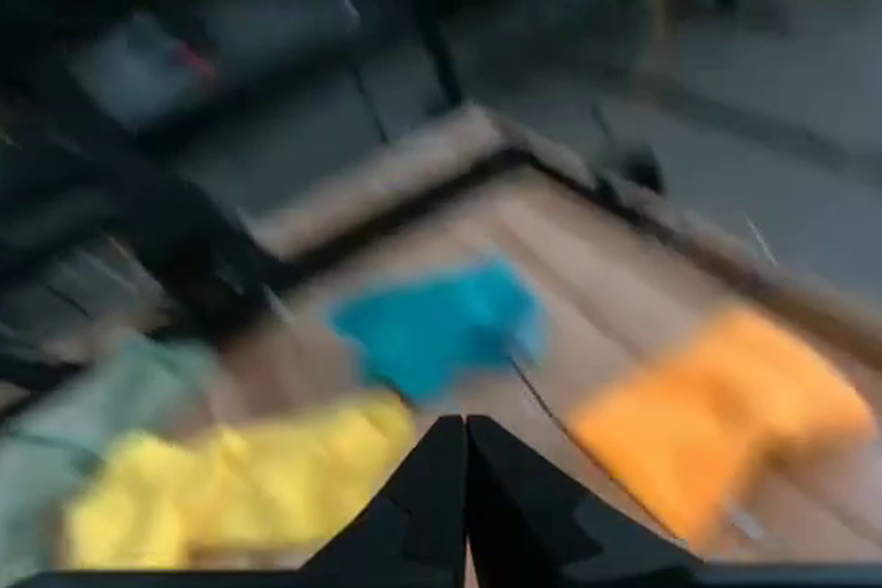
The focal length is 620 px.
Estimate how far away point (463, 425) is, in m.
0.099
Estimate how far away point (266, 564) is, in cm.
41.9
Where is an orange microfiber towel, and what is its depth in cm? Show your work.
Location: (744, 399)
Edge pixels: (627, 484), (822, 359)
Size in pixels = sqrt((822 - 627)^2 + (484 - 359)^2) = 232 px
Real size ≈ 13.2 cm
Distance = focal length * real size / size in pixels = 620 * 13.2 / 232 = 35.3 cm
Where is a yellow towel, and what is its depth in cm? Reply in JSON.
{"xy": [251, 492], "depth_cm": 43.7}
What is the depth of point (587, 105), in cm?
252.6
